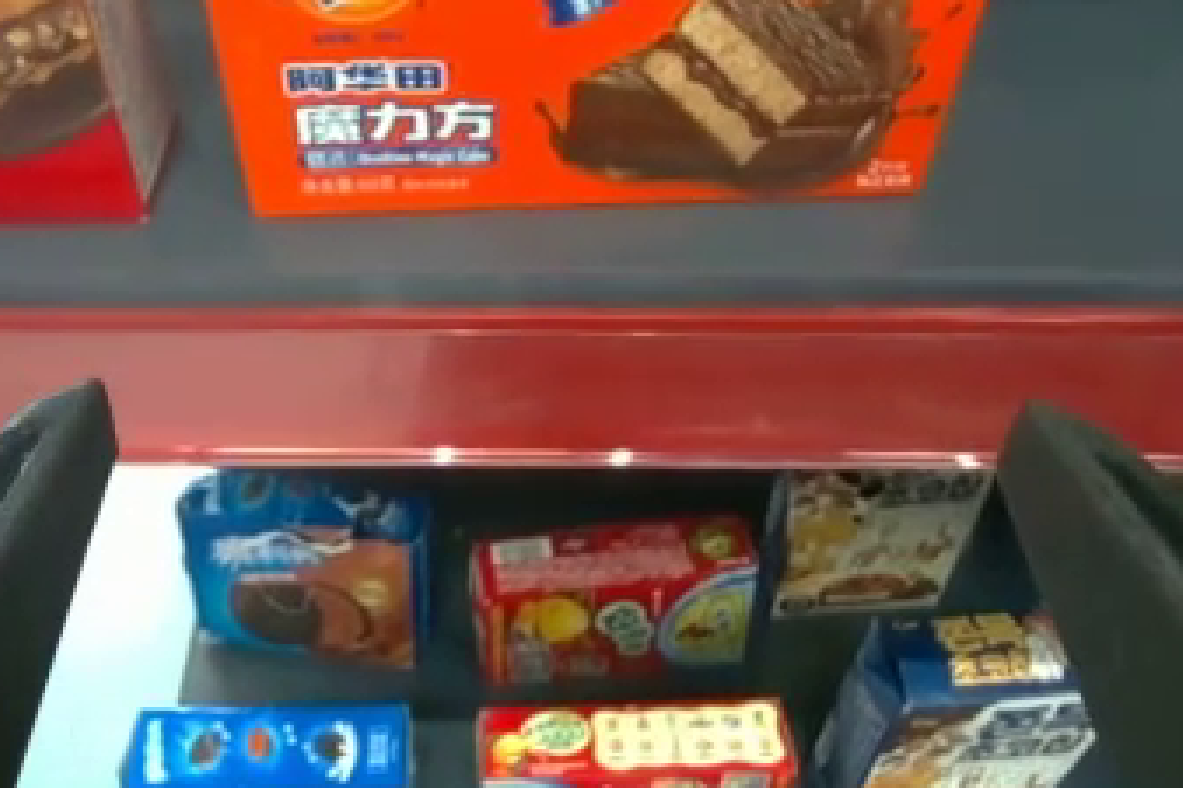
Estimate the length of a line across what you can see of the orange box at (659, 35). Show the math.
Actual size ≈ 16.8 cm
Edges: (218, 35), (971, 35)
Size in the image = 971 - 218 = 753 px
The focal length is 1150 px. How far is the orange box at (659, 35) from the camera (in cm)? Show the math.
Distance from the camera = focal length × actual size / size in the image = 1150 × 16.8 / 753 = 25.7 cm
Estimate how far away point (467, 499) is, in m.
0.641
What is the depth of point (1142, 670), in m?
0.101
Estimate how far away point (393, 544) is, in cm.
60.2
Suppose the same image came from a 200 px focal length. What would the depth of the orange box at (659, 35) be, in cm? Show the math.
Distance from the camera = focal length × actual size / size in the image = 200 × 16.8 / 753 = 4.5 cm
